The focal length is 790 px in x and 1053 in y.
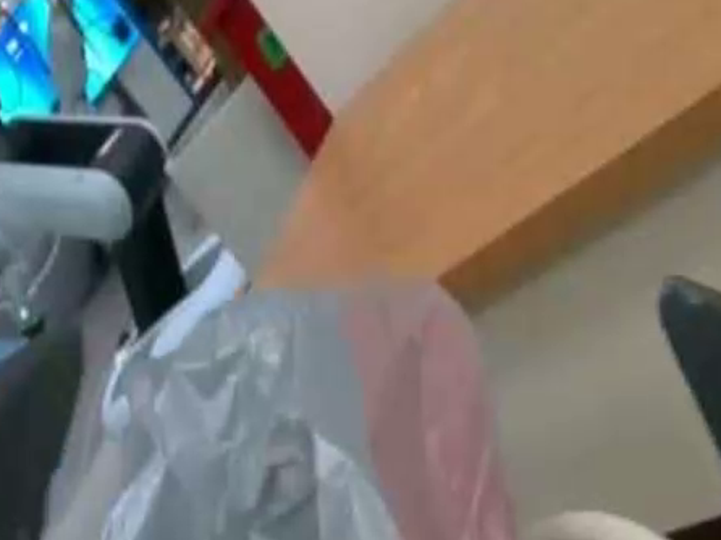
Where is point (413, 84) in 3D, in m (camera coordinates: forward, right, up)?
(0.618, 0.041, 0.109)

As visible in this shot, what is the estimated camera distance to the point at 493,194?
37.3cm

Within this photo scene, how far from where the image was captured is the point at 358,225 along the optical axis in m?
0.516

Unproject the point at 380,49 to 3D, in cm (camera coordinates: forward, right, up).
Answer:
(72.9, 1.9, 15.3)

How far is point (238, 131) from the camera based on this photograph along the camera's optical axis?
1.148 m

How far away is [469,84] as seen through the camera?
504mm

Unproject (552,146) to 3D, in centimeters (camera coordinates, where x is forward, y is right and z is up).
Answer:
(35.1, 8.4, 4.1)

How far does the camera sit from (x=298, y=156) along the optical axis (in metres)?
1.148

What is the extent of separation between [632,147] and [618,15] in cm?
10.1

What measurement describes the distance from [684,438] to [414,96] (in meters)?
0.281

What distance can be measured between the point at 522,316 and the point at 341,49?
41.2 cm

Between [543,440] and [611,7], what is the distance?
0.169m

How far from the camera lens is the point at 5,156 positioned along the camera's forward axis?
192.0 centimetres

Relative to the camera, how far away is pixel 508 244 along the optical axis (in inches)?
13.63

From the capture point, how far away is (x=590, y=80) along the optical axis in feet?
1.181

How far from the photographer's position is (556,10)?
0.452 meters
